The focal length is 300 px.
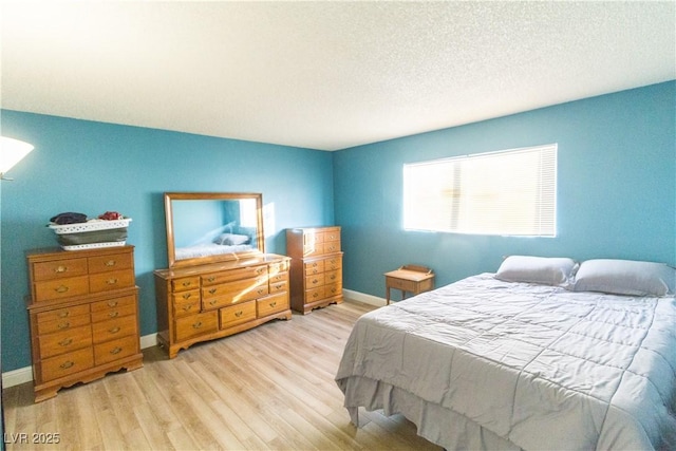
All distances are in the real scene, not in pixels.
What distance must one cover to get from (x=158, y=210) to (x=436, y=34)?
3.22 m

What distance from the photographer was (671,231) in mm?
2412

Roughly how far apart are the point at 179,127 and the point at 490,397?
144 inches

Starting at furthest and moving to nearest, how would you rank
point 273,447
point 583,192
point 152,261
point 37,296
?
point 152,261
point 583,192
point 37,296
point 273,447

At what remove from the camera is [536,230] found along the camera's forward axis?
10.2 ft

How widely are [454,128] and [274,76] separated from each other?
2.39 m

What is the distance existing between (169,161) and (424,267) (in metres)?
3.35

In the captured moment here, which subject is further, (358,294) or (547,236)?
(358,294)

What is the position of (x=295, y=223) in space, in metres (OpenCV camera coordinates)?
(-0.66, -0.03, 4.71)

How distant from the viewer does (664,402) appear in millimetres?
1262

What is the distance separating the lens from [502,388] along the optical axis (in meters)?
1.40

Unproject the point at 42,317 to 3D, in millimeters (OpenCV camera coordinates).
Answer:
(-2313, 720, 2375)

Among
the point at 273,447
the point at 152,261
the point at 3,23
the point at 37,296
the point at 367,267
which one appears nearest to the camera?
the point at 3,23

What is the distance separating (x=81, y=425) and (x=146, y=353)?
1105 mm

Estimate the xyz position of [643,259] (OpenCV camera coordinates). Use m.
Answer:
(2.55, 0.28, 2.53)

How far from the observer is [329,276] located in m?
4.54

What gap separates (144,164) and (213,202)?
2.74ft

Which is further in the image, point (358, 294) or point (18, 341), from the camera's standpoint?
point (358, 294)

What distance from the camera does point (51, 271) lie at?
242 centimetres

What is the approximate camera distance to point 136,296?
9.32ft

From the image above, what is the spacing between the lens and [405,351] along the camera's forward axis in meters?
1.81

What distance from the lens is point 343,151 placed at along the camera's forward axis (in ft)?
16.3

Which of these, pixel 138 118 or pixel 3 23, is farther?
pixel 138 118
